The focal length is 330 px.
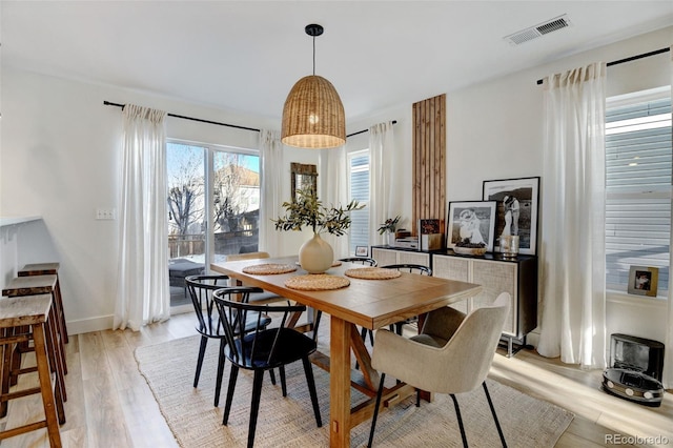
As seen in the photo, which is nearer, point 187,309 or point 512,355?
point 512,355

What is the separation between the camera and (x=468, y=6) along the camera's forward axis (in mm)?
2156

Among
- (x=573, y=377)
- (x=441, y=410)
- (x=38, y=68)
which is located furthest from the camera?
(x=38, y=68)

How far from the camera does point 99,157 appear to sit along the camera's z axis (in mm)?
3395

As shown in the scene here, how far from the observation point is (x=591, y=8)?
7.11 feet

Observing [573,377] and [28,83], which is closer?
[573,377]

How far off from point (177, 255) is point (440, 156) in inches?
130

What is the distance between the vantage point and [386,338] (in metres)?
1.53

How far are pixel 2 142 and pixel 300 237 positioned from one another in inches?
131

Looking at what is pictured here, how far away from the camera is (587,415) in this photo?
1.96m

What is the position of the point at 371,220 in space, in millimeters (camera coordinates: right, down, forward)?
(466, -49, 4383)

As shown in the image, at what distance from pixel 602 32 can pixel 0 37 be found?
14.8ft

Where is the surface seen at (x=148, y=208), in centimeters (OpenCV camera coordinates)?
(-203, -17, 359)

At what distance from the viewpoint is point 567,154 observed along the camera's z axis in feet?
8.84

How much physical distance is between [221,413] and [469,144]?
3208 mm

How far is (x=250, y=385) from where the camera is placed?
232 cm

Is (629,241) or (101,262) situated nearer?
(629,241)

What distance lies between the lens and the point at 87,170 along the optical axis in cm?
334

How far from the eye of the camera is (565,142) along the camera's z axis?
271 centimetres

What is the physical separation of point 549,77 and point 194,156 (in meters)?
3.82

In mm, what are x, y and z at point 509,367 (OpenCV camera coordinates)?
(1358, 1127, 2602)

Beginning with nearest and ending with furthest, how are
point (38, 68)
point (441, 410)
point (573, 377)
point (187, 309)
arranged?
point (441, 410) < point (573, 377) < point (38, 68) < point (187, 309)

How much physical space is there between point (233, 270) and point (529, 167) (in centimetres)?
271
